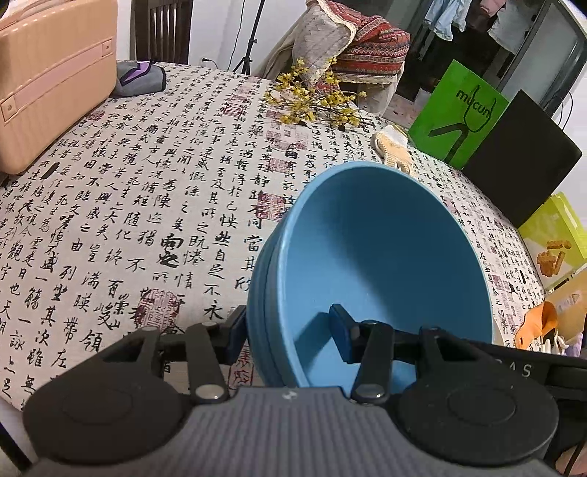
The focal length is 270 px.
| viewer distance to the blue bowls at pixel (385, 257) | 0.189 metres |
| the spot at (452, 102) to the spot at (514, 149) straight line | 0.243 metres |
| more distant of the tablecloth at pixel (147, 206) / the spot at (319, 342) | the tablecloth at pixel (147, 206) |
